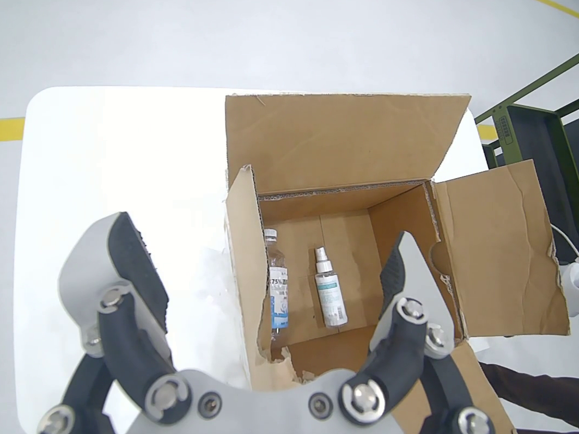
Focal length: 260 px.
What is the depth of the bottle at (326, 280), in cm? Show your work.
Physical size ≈ 13.7 cm
Edge pixels: (319, 248), (337, 326)
Size in the image = √((337 − 319)² + (326 − 248)²) = 80 px
Depth = focal length × physical size / size in the image = 260 × 13.7 / 80 = 44.5 cm
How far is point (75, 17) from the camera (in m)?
1.133
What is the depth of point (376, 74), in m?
1.445
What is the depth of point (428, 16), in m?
1.660
